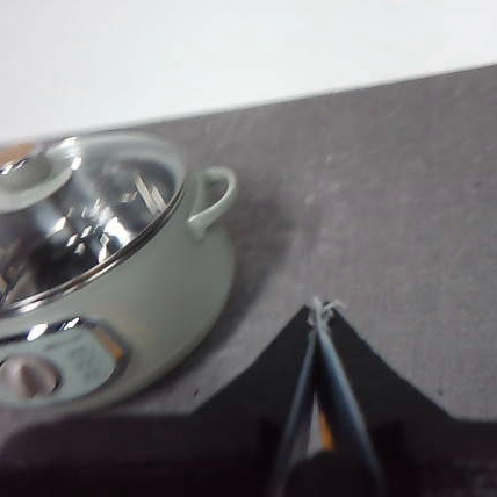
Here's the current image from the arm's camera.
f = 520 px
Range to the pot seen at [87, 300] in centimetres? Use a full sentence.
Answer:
From the lens, the pot seen at [87, 300] is about 35.7 centimetres away.
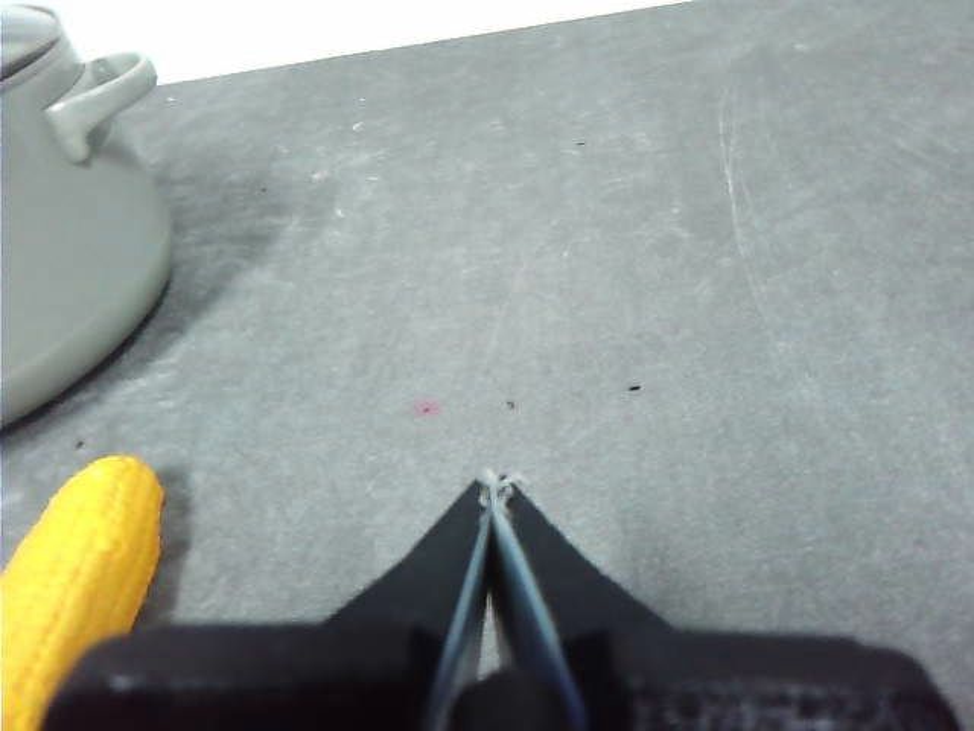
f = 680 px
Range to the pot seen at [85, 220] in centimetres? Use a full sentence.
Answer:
From the lens, the pot seen at [85, 220] is about 30.9 centimetres away.
